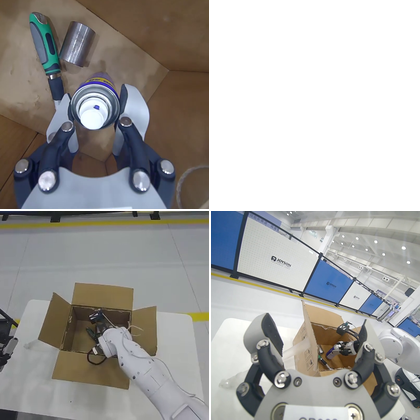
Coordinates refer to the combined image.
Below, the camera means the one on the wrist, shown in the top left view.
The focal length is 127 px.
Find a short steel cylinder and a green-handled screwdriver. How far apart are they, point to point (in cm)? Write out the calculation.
Short steel cylinder: pixel (77, 43), depth ≈ 18.1 cm
Green-handled screwdriver: pixel (45, 45), depth ≈ 18.0 cm
Gap across the image ≈ 4.6 cm
Depth gap = 18.1 - 18.0 = 0.1 cm
Straight-line distance = √(gap across the image² + depth gap²) = √(4.6² + 0.1²) = 4.6 cm
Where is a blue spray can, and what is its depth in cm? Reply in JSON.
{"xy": [96, 105], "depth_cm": 9.7}
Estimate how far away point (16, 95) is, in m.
0.22
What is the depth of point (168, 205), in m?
0.06
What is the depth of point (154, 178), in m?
0.07
